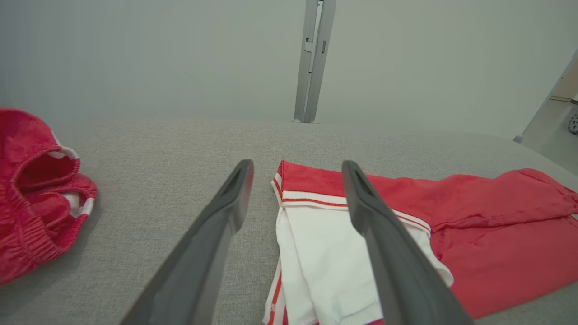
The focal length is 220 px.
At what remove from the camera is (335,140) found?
0.416 meters

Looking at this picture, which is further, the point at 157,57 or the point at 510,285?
the point at 157,57

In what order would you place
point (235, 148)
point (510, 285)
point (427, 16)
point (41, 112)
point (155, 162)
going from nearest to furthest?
point (510, 285) → point (155, 162) → point (235, 148) → point (427, 16) → point (41, 112)

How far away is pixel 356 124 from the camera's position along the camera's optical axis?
833mm

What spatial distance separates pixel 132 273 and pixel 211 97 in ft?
2.070

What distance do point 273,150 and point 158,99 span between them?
574mm

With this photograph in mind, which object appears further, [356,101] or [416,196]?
[356,101]

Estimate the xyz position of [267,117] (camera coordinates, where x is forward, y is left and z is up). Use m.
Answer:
(0.791, 0.074, 0.134)

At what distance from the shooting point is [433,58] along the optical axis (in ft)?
2.356

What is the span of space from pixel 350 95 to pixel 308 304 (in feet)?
2.341

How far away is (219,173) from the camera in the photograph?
0.996 feet

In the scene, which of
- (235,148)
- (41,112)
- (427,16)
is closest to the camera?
(235,148)

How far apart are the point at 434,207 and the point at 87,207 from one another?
37.7cm

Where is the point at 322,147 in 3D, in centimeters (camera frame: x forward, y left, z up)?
(38.5, -5.9, 1.3)

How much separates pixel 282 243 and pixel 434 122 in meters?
0.889

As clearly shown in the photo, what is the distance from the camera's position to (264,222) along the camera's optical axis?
0.801ft

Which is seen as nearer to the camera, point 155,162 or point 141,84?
point 155,162

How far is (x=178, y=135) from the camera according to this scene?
0.386 metres

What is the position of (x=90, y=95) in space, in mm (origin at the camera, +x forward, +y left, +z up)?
(699, 649, 193)

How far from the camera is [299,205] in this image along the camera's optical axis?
24.4cm

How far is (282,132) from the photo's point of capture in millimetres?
429

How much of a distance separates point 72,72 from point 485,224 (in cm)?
104.8

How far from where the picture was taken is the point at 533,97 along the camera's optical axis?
2.704 ft
